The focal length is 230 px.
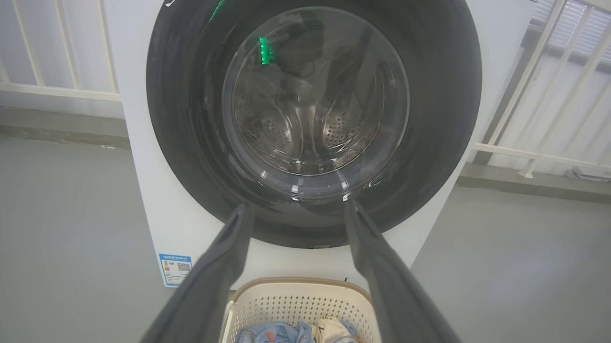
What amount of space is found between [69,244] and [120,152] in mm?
674

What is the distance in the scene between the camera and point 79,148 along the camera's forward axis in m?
1.136

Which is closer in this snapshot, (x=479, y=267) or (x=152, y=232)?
(x=152, y=232)

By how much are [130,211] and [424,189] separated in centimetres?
90.4

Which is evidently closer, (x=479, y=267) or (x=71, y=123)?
(x=479, y=267)

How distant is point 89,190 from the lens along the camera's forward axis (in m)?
0.862

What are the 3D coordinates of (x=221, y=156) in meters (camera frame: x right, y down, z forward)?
(-0.138, -0.047, 0.386)

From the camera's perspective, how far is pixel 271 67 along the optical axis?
359 millimetres

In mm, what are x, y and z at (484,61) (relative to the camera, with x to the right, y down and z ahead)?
(277, -192, 350)

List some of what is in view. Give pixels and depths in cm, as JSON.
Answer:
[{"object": "basket", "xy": [295, 300], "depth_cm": 50.9}, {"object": "door", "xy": [191, 118], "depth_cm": 34.5}]

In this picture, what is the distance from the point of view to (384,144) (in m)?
0.429

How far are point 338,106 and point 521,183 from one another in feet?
5.350

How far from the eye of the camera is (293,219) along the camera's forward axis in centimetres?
43.7

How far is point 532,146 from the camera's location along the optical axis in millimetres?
1446

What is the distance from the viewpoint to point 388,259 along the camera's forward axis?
72 millimetres

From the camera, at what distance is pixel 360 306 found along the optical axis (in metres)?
0.493

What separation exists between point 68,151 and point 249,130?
1.264m

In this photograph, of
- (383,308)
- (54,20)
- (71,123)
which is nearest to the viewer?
(383,308)
